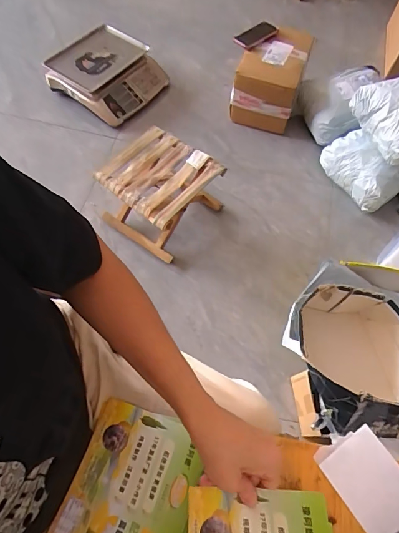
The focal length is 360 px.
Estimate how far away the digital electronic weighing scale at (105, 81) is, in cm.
140.7
